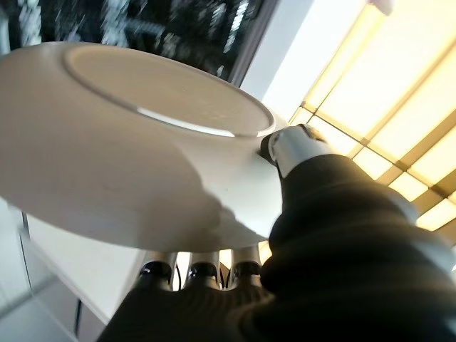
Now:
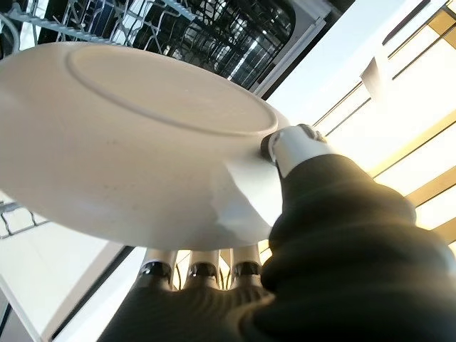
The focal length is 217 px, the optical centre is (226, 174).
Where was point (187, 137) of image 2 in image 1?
moved
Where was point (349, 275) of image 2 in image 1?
on the gripper
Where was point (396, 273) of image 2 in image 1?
on the gripper
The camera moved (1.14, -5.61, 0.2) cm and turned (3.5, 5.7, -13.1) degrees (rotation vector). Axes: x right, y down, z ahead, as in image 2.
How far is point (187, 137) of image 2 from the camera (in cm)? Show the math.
Same point in image 1: it moved, so can't triangulate
Estimated depth ≈ 8.9 cm
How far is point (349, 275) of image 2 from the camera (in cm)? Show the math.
Same point in image 1: it moves with the camera, so can't triangulate
Estimated depth ≈ 4.1 cm
